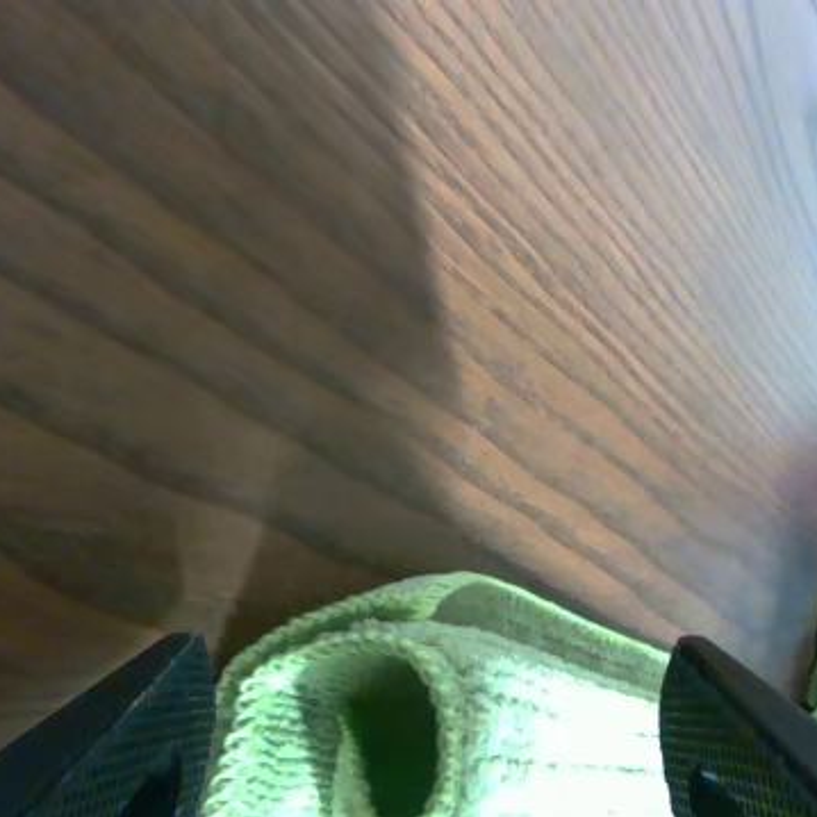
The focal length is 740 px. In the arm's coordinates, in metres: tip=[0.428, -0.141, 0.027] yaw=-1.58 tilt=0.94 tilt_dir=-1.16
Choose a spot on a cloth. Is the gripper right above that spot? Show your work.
Cloth: pixel (351, 697)
Where the gripper would land: (329, 634)
Error right in the image ≈ 0.007 m
Error up in the image ≈ -0.013 m
Image right, in the arm's axes = (cos(yaw), sin(yaw)) = (cos(-1.58), sin(-1.58)) = (-0.009, -1.000)
Image up, in the arm's axes = (-sin(yaw), cos(yaw)) = (1.000, -0.009)
Move = error right × image right + error up × image up = 0.007 × (-0.009, -1.000) + (-0.013) × (1.000, -0.009) = (-0.013, -0.007) m
New position = tip + move = (0.428, -0.141) + (-0.013, -0.007) = (0.415, -0.148) m
Length of the move = √((-0.013)² + (-0.007)²) = 0.015 m
Lined up (within 0.02 m)? 0.015 < 0.02, so yes
